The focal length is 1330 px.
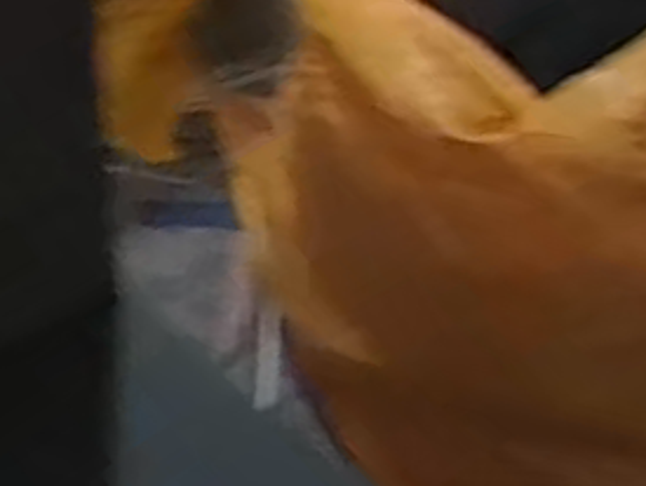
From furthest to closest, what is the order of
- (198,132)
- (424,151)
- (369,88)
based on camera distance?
(198,132), (369,88), (424,151)

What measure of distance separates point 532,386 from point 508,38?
0.629 m

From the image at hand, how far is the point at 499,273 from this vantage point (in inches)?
58.66

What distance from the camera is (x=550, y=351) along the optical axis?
152.6 centimetres

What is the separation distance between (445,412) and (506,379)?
84mm

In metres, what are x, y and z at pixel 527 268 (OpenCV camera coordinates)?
(0.227, 0.029, 1.485)

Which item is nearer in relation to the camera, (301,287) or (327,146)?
(327,146)

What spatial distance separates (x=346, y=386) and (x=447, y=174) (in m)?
0.324

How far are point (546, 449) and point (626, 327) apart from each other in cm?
18.3

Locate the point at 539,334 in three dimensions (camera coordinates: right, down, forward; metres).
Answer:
(0.246, 0.104, 1.524)

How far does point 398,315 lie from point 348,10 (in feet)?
1.163

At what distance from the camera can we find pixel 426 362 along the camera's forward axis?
1546 millimetres

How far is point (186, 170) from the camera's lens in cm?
198.0

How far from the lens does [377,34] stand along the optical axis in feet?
4.931

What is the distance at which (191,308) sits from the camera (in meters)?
1.876

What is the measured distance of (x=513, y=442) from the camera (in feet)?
5.195

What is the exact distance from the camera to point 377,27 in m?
1.501

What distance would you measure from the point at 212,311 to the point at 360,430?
13.51 inches

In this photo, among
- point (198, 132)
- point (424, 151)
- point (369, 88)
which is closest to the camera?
point (424, 151)

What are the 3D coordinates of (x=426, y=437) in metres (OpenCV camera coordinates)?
(0.123, 0.232, 1.602)

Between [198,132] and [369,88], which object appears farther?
[198,132]

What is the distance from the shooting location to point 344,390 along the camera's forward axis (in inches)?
63.32

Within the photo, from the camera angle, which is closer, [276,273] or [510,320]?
[510,320]
